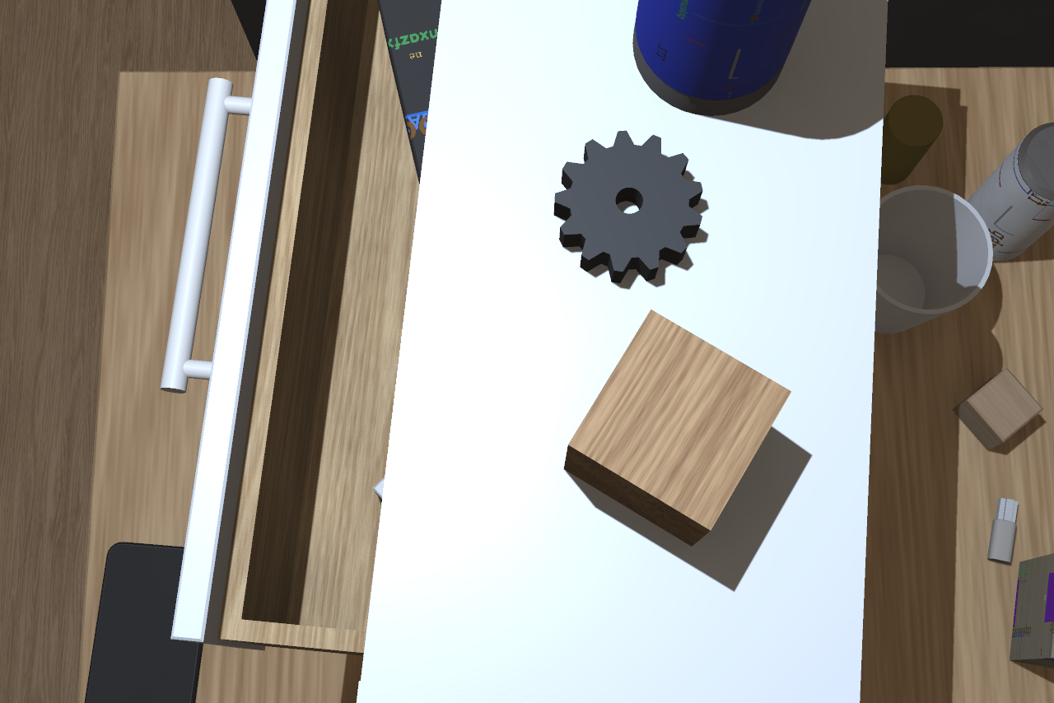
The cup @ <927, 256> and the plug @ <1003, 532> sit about 193 mm from each other.
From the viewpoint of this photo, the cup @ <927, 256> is 977 mm away.
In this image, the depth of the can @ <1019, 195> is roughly 896 mm.
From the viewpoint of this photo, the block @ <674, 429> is 461 mm away.
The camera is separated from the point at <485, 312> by 525 mm.
